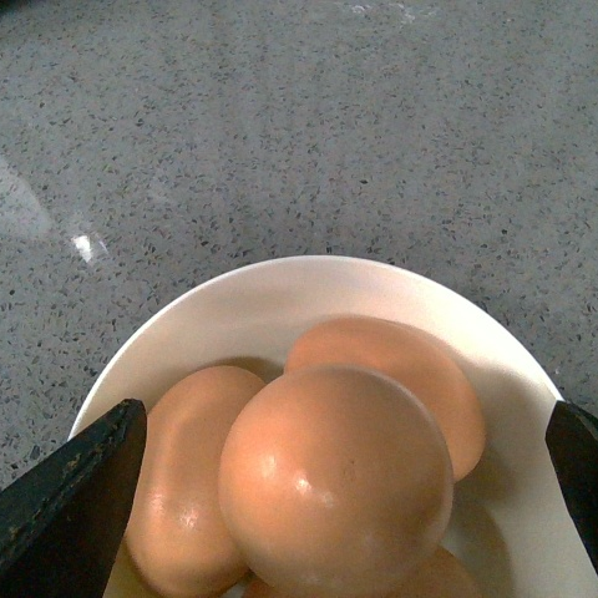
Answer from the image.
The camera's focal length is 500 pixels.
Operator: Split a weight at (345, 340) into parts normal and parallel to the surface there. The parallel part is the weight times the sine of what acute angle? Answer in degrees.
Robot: around 16°
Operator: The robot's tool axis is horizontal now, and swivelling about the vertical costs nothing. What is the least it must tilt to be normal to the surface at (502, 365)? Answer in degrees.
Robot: around 30°
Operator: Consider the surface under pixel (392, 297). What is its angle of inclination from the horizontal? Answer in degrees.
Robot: around 47°
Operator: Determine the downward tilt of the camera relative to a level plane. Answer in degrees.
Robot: around 59°
